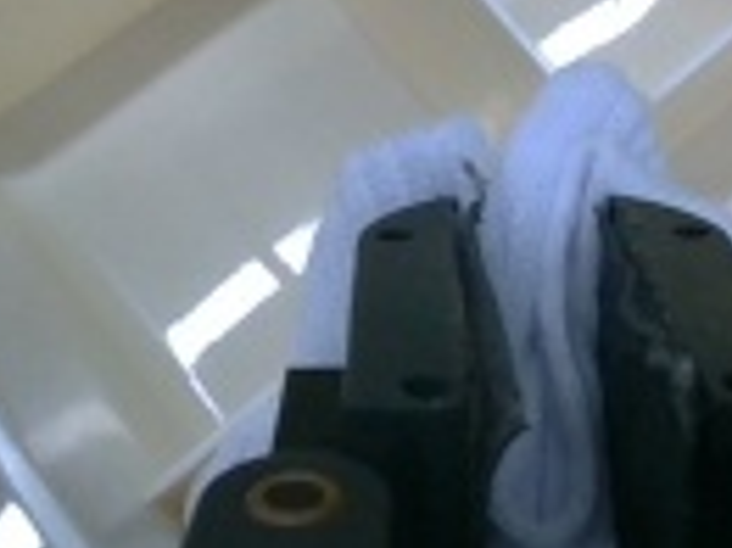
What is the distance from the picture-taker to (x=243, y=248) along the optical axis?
0.554 ft

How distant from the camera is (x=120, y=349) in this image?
0.164 m

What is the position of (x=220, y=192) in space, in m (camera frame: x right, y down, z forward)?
(-0.020, -0.011, 0.170)

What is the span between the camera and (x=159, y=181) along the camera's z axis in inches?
6.72

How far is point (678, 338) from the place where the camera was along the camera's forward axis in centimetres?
7.6

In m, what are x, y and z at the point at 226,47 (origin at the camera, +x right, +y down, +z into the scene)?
(-0.020, -0.033, 0.174)

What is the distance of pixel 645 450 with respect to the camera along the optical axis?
0.080 meters

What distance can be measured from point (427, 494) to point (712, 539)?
0.018m

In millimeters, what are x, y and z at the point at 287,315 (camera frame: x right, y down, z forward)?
(-10, 6, 167)

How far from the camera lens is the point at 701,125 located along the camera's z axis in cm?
16.9

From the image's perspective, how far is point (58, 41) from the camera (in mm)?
166

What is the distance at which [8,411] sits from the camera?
9.4 centimetres

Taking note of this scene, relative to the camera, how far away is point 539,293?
9.1 centimetres
